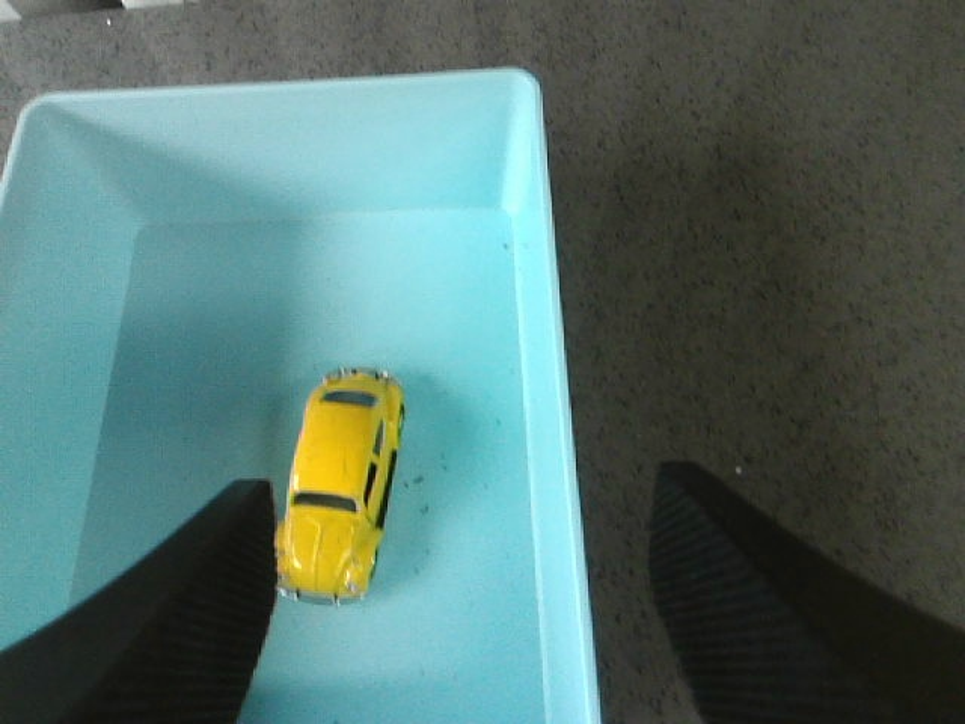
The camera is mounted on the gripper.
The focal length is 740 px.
Please tell me how long the car is. (Unit: centimeters)
~10.9 cm

I'm trying to figure out if the blue box or the car is closer to the camera. Which?
the car

Can the hand, opened 8.5 cm, get around the car? Answer yes or no.
yes

